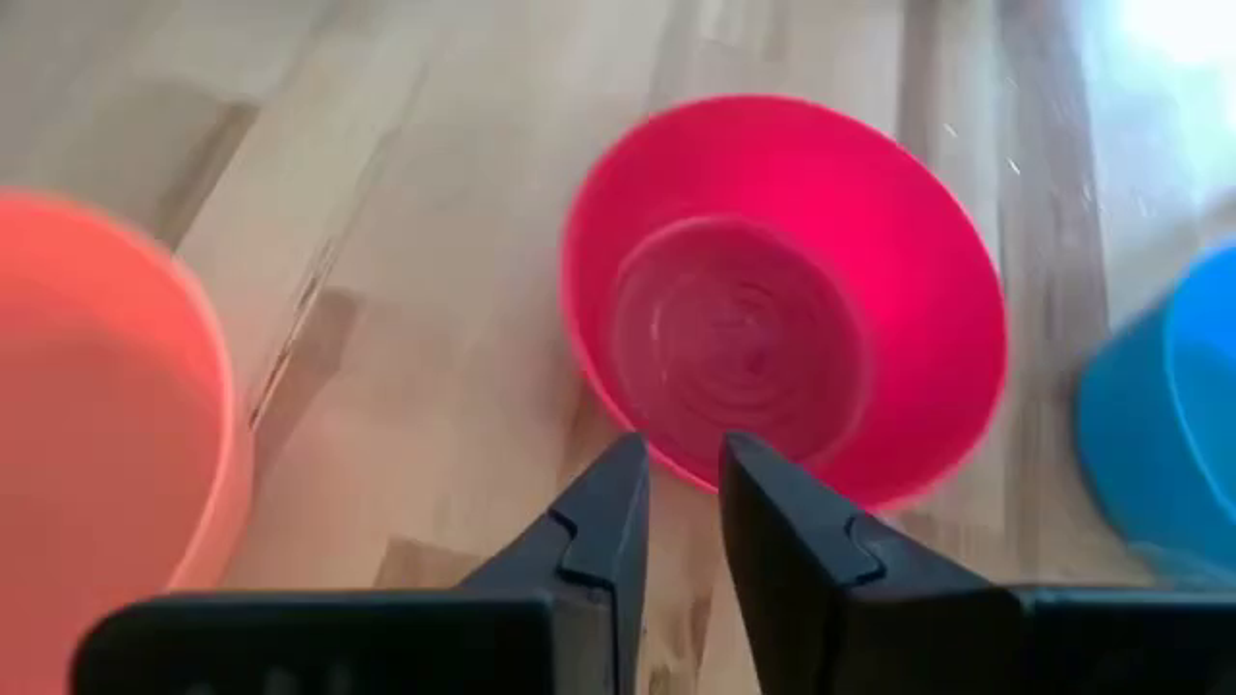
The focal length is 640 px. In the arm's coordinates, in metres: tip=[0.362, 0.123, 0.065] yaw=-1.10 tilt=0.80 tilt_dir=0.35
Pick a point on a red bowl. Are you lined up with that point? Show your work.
Red bowl: pixel (785, 290)
Going straight down, the gripper lands at: (638, 534)
Error right in the image ≈ 0.049 m
Error up in the image ≈ 0.078 m
Image right, in the arm's axes = (cos(yaw), sin(yaw)) = (cos(-1.10), sin(-1.10)) = (0.454, -0.891)
Image up, in the arm's axes = (-sin(yaw), cos(yaw)) = (0.891, 0.454)
Move = error right * image right + error up * image up = 0.049 * (0.454, -0.891) + 0.078 * (0.891, 0.454) = (0.092, -0.008) m
Target = tip + move = (0.362, 0.123) + (0.092, -0.008) = (0.454, 0.115) m
Distance to move = sqrt(0.092^2 + (-0.008)^2) = 0.092 m
Lined up (within 0.02 m)? 0.092 >= 0.02, so no
